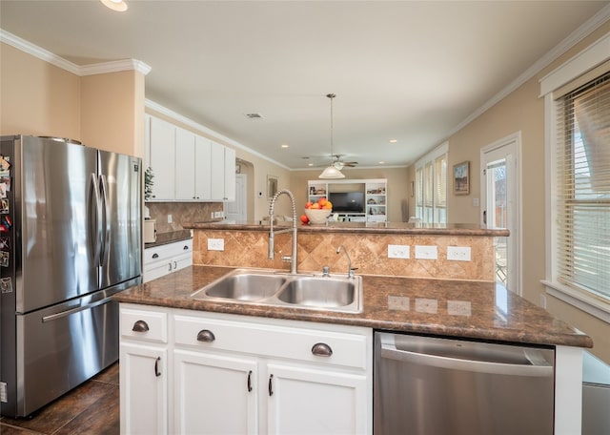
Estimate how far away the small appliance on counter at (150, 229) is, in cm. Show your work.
Opposite edges: (149, 218), (150, 243)
Physical size ~ 24.0 cm
Size in pixels = sqrt((150 - 149)**2 + (243 - 218)**2) = 25 px
Focal length ~ 290 px
Depth = focal length * physical size / size in pixels = 290 * 24.0 / 25 = 278.4 cm
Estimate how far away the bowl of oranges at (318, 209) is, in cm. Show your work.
Opposite edges: (304, 210), (331, 210)
Physical size ~ 17.7 cm
Size in pixels = 331 - 304 = 27 px
Depth = focal length * physical size / size in pixels = 290 * 17.7 / 27 = 190.1 cm
